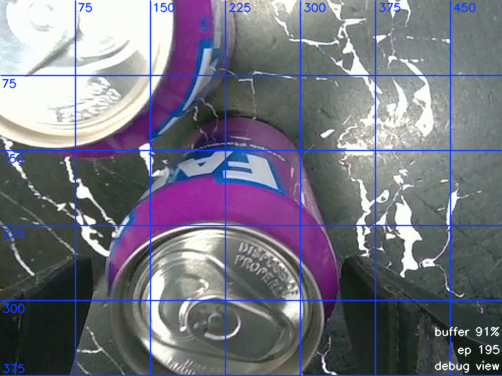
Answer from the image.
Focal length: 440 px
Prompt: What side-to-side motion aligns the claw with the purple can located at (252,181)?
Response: right: 1.1cm

